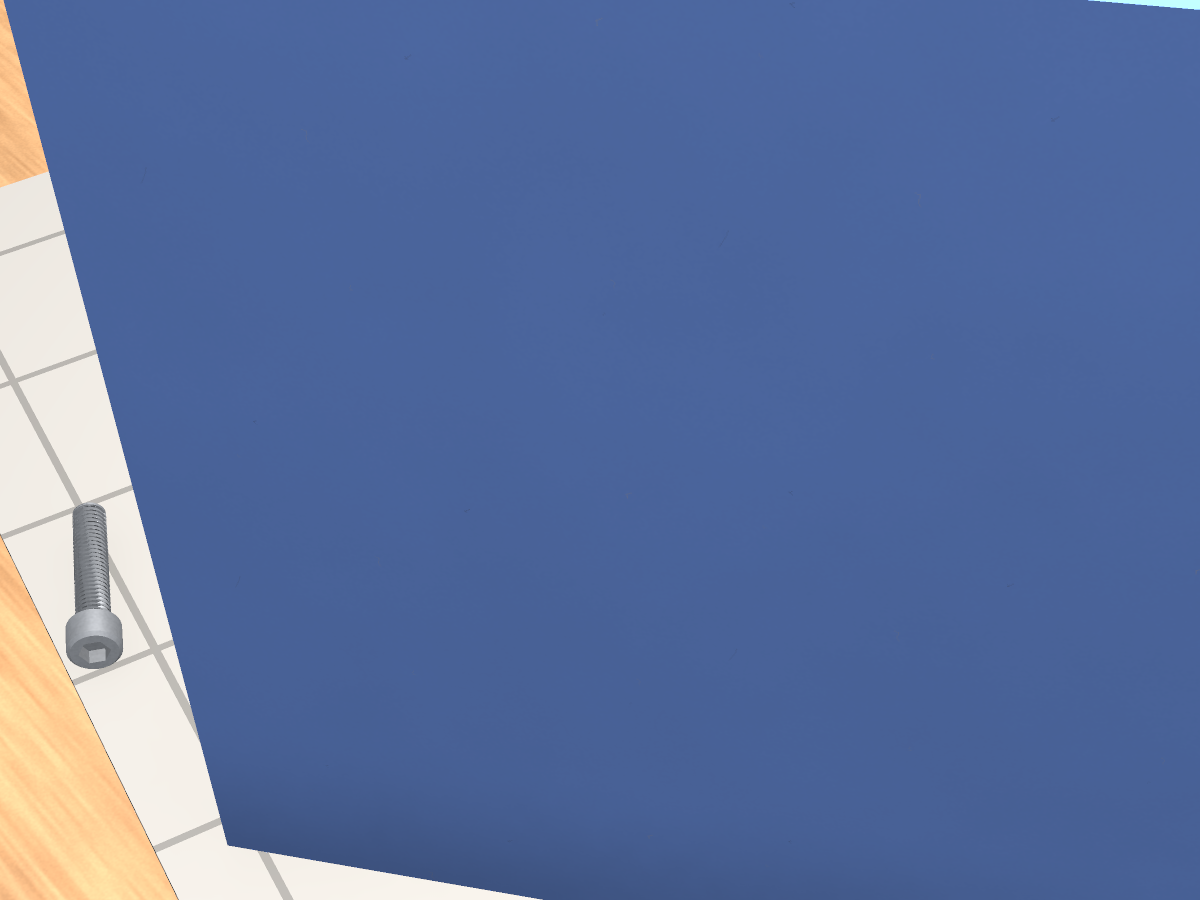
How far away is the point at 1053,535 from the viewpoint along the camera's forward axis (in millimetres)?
370

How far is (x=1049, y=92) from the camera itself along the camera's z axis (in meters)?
0.32

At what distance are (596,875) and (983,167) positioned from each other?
0.19 metres

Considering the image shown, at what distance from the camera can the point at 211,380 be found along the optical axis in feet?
1.29

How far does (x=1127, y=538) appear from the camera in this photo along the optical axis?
36.7cm

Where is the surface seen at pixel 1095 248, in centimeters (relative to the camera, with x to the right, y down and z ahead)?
(7.0, -2.8, 33.1)

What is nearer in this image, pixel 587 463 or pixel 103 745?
pixel 587 463

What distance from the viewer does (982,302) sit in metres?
0.34

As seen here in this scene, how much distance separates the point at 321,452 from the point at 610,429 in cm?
5.3

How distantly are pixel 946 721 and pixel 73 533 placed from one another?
0.23 metres

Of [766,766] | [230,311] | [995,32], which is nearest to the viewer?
[995,32]

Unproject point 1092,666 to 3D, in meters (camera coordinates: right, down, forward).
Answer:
(0.081, 0.036, 0.389)

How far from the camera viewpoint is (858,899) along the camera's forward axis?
44.8cm

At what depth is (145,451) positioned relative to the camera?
0.41 metres

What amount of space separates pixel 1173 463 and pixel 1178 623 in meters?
0.04

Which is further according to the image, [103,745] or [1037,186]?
[103,745]

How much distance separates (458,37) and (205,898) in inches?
8.55

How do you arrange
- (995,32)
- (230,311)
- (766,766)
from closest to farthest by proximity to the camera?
(995,32) → (230,311) → (766,766)

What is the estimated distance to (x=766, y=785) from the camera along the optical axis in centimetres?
43.1

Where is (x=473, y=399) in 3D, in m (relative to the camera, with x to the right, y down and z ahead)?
(-0.020, -0.008, 0.381)

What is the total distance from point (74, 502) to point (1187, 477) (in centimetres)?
30.0

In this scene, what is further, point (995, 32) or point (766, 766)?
point (766, 766)

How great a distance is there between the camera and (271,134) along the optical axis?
13.89 inches
